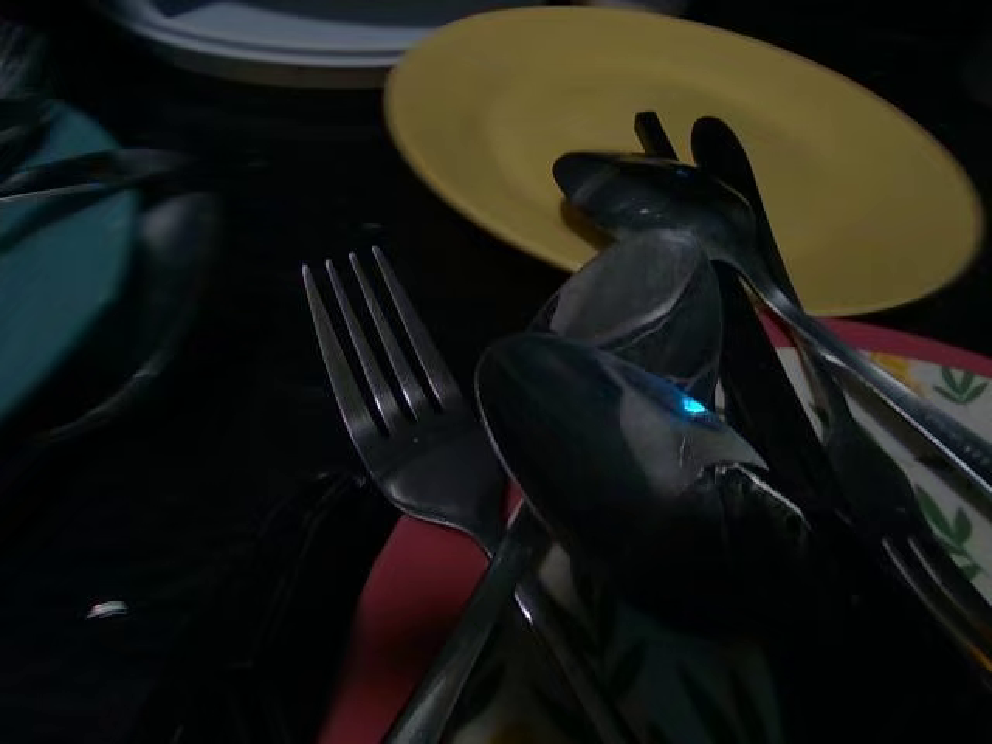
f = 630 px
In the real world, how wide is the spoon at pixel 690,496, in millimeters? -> The spoon at pixel 690,496: about 30 mm.
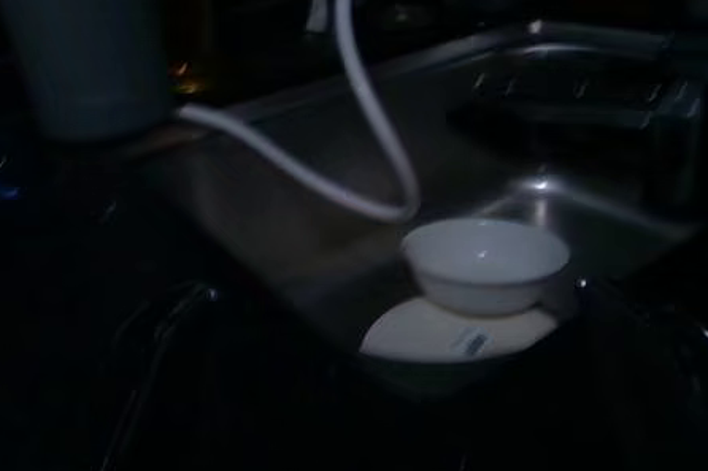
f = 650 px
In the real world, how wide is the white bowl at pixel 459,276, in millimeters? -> The white bowl at pixel 459,276: about 134 mm.
